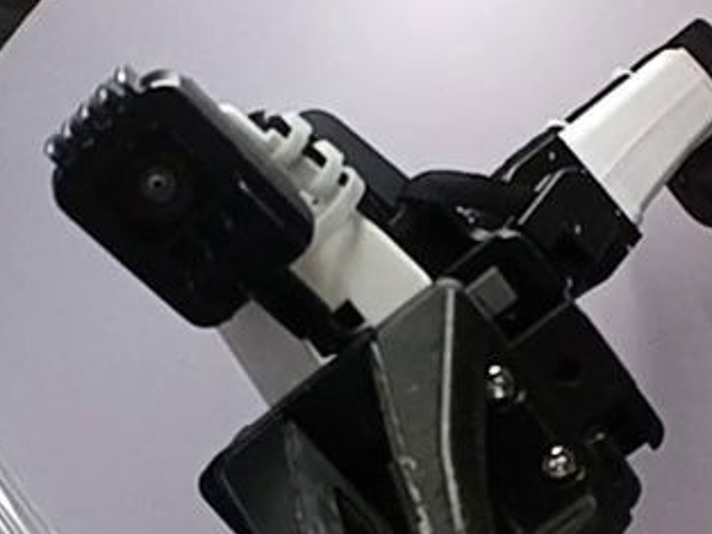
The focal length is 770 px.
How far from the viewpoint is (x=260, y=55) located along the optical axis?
2.289 ft

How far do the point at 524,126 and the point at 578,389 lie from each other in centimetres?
49.9

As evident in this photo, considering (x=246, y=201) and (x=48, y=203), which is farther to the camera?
(x=48, y=203)

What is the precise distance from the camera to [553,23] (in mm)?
618

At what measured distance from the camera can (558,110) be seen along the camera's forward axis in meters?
0.623

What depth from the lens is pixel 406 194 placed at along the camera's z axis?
0.886ft

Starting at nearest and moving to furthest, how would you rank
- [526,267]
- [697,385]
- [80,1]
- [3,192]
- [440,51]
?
1. [526,267]
2. [697,385]
3. [440,51]
4. [80,1]
5. [3,192]

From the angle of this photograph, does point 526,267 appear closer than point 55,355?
Yes

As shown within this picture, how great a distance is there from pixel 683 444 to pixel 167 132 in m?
0.572

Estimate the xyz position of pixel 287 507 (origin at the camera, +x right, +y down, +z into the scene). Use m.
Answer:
(-0.013, 0.043, 0.132)

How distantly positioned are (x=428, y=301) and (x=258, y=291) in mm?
36

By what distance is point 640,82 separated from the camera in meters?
0.391

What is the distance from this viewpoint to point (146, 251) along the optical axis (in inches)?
6.02

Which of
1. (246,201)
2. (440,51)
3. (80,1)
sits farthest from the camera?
(80,1)

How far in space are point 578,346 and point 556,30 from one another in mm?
518

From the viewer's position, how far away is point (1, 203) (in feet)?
2.652

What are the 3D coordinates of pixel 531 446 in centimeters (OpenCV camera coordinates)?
(3.5, 3.5, 14.6)

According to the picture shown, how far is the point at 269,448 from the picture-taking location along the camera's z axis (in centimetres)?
15.2

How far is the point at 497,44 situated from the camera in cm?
63.3

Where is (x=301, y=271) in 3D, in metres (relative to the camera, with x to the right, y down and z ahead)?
(-0.012, 0.001, 0.172)

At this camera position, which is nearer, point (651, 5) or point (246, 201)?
point (246, 201)

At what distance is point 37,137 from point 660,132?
653 millimetres

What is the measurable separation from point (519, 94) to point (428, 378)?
540 mm
